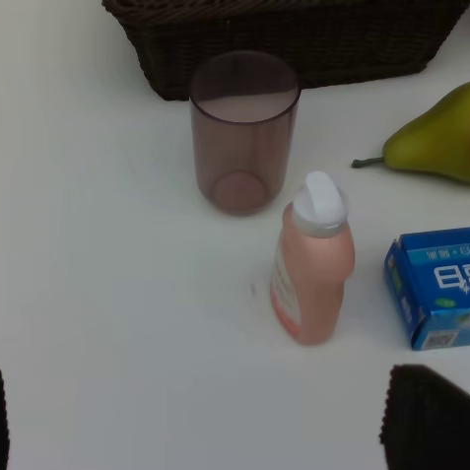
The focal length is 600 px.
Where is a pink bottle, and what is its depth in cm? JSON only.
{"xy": [311, 267], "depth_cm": 25.6}
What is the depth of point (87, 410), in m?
0.295
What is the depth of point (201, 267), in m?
0.339
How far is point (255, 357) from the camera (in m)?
0.308
